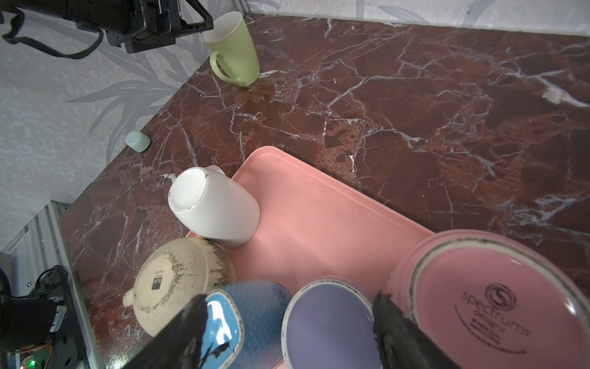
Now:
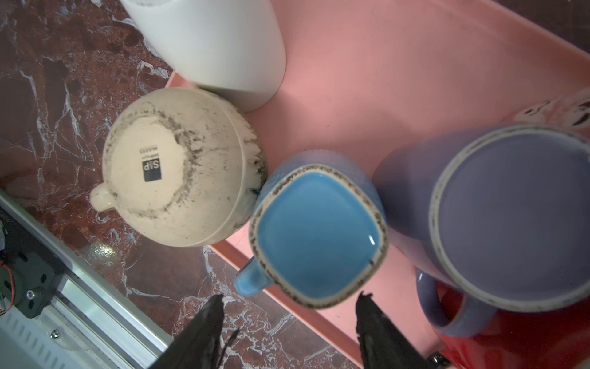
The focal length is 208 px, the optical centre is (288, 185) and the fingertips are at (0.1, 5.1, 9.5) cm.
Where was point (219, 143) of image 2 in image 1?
[193, 271]
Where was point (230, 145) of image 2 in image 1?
[200, 273]
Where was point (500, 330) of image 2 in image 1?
out of view
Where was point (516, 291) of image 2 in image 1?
out of view
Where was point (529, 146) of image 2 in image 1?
[335, 292]
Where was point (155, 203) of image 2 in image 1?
[151, 303]
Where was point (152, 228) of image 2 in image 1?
[145, 319]
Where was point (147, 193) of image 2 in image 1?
[149, 296]
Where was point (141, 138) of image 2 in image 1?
[157, 265]
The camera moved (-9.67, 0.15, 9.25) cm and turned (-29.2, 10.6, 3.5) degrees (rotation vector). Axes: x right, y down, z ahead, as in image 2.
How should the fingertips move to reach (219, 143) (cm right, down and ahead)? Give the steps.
Same point in image 1: (193, 271)
Lens distortion: small
With the camera's turn undone = (193, 271) rotated by (29.2, -10.6, -3.5) degrees = (154, 170)
Disparity in x = 154 - 219 = -65 px
Pixels from centre = 154 - 288 = -134 px
Depth = (focal length * move right - pixels from centre * move ahead) / disparity = (208 * (-9.67) - (-134) * 9.25) / (-65) = (-2011.36 - (-1239.5)) / (-65) = -771.86 / (-65) = 11.9 cm
Right of the camera ~ -3.9 cm
Down from the camera ~ -2.2 cm
Offset = (right, down, depth) - fingertips = (-3.9, -2.2, 11.9) - (0.1, 5.1, 9.5) = (-4.0, -7.3, 2.4) cm
Is that point where the fingertips would close? no
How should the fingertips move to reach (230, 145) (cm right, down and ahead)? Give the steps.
Same point in image 1: (200, 273)
Lens distortion: small
With the camera's turn undone = (200, 273) rotated by (29.2, -10.6, -3.5) degrees = (162, 171)
Disparity in x = 162 - 230 = -68 px
Pixels from centre = 162 - 288 = -126 px
Depth = (focal length * move right - pixels from centre * move ahead) / disparity = (208 * (-9.67) - (-126) * 9.25) / (-68) = (-2011.36 - (-1165.5)) / (-68) = -845.86 / (-68) = 12.4 cm
Right of the camera ~ -3.4 cm
Down from the camera ~ -2.2 cm
Offset = (right, down, depth) - fingertips = (-3.4, -2.2, 12.4) - (0.1, 5.1, 9.5) = (-3.5, -7.3, 2.9) cm
Is that point where the fingertips would close? no
